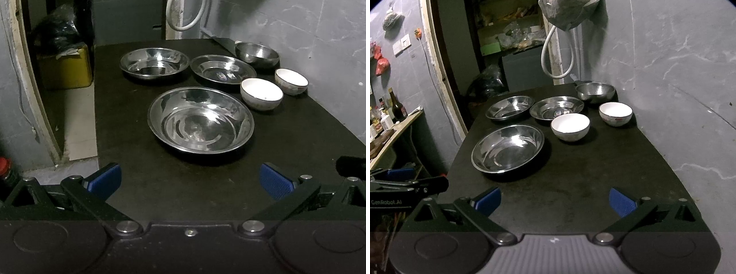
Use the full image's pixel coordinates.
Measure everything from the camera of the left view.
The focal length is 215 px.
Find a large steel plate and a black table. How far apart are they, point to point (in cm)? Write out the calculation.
Large steel plate: pixel (200, 120), depth ≈ 34.5 cm
Black table: pixel (194, 182), depth ≈ 25.8 cm
Gap across the image ≈ 7.6 cm
Depth gap = 34.5 − 25.8 = 8.7 cm
Total distance = √(gap across the image² + depth gap²) = √(7.6² + 8.7²) = 11.6 cm
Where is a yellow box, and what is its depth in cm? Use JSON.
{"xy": [66, 68], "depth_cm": 153.8}
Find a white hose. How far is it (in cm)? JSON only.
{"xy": [169, 6], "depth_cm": 73.4}
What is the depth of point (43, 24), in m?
1.352
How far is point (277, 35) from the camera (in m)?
0.544
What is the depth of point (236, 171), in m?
0.278
